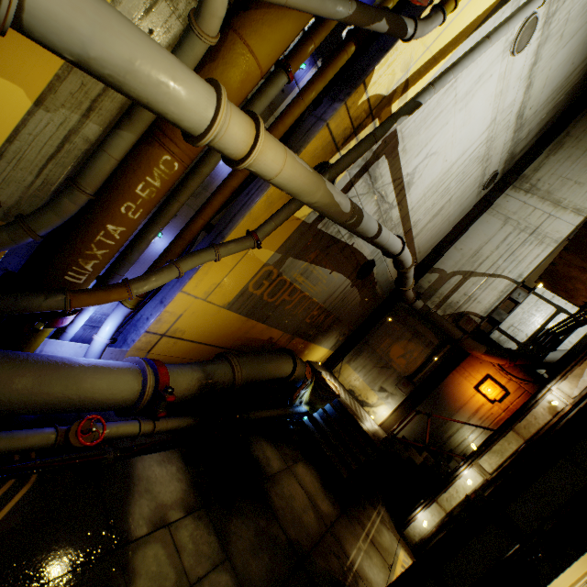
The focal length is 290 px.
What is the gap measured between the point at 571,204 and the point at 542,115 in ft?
11.8

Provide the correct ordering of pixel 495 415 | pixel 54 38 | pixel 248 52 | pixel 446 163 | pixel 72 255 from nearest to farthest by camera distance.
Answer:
pixel 54 38
pixel 248 52
pixel 72 255
pixel 446 163
pixel 495 415

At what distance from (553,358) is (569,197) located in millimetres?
6496

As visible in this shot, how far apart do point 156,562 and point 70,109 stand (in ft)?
17.3

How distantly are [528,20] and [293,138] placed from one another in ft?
21.6

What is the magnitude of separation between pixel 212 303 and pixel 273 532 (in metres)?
4.44

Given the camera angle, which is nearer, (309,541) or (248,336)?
(309,541)

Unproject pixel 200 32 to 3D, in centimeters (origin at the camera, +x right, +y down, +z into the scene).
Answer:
(-92, -259, 291)

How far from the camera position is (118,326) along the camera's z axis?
17.0 feet

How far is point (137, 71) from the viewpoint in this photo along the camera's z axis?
2.25m

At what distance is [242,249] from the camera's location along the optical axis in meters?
5.29

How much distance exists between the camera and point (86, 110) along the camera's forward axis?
3.14 m

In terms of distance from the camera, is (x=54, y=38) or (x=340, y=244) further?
(x=340, y=244)

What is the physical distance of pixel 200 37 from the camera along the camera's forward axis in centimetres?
295

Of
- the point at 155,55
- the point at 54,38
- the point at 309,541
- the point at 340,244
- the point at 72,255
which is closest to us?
the point at 54,38

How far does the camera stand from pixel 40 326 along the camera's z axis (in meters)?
3.73

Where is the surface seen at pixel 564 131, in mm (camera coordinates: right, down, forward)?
(11355, -6782, 12297)

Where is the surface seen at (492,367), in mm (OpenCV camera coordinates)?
(7466, 2763, 10984)

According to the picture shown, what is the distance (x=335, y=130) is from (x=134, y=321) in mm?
5312

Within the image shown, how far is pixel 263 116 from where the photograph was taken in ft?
16.0

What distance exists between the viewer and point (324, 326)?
36.0 feet

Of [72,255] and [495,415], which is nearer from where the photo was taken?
[72,255]

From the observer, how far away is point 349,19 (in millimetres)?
3889
